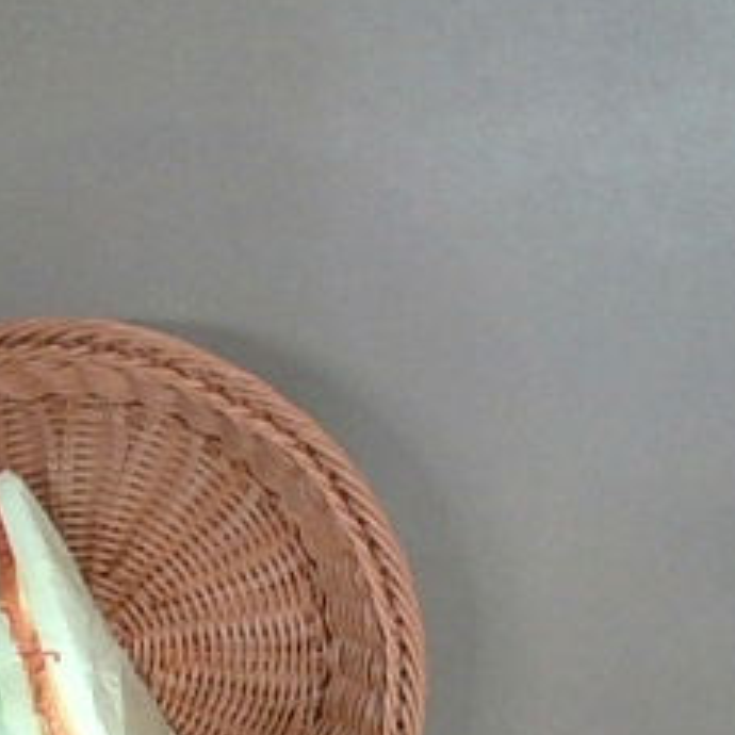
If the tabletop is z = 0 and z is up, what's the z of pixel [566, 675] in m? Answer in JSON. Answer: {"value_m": 0.000}
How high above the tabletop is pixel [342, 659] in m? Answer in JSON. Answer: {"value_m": 0.022}
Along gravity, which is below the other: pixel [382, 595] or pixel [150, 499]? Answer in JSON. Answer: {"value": "pixel [150, 499]"}
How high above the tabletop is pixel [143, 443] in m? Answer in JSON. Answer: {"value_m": 0.016}
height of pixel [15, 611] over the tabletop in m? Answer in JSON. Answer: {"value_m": 0.076}
